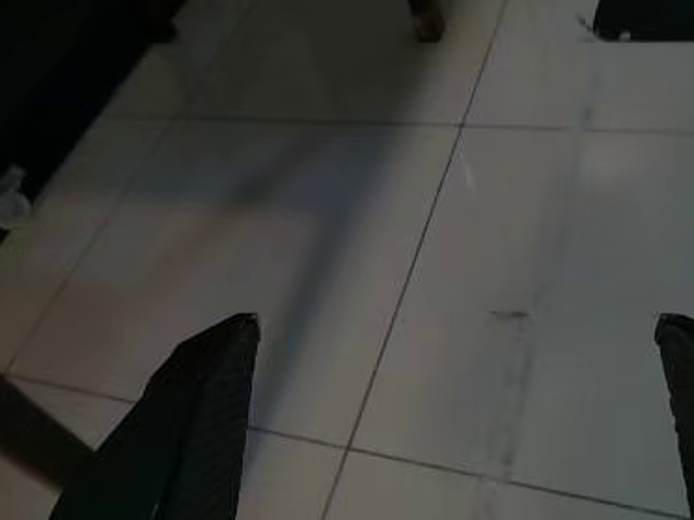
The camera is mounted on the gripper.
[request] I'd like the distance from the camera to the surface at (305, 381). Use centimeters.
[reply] 90.9 cm
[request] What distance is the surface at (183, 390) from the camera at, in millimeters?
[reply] 89 mm
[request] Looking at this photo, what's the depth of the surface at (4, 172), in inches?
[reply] 48.9 in
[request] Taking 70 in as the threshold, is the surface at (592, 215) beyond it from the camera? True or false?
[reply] False
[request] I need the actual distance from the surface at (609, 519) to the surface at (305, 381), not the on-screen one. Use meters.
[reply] 0.371 m
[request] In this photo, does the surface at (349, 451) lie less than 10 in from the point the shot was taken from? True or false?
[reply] False
